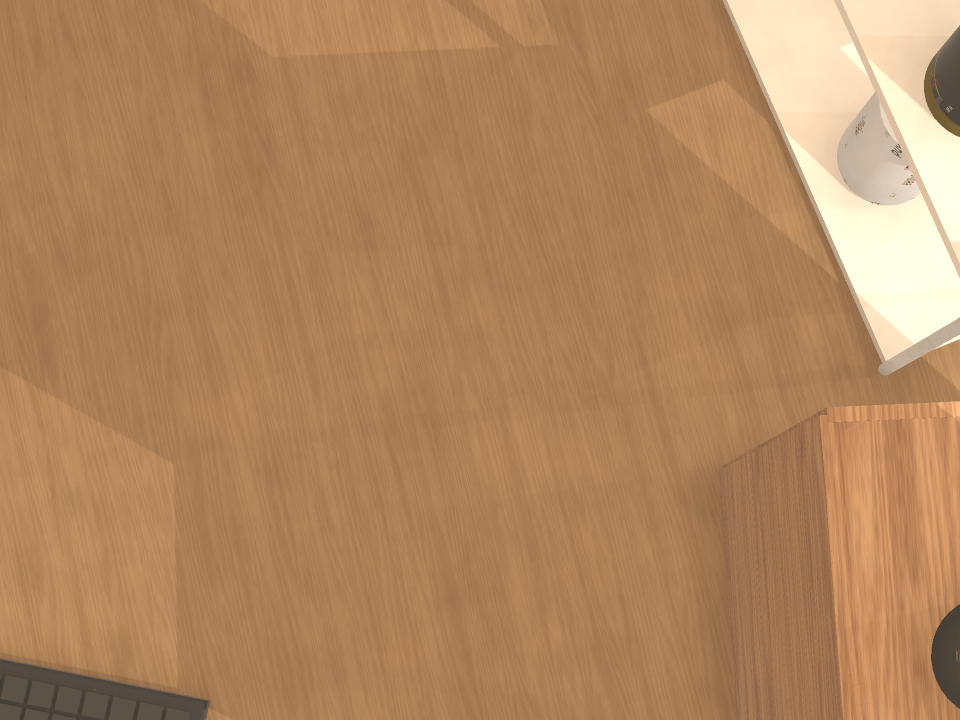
The depth of the spot at (658, 426) is one hundred fifteen centimetres.
In the real scene, the spot at (382, 167) and the spot at (818, 122) are separated by thirty-two centimetres, point to point.
Relative to the camera, the spot at (382, 167) sits at a depth of one hundred eighteen centimetres.
The distance from the spot at (658, 426) to the spot at (891, 357) is seventeen centimetres.
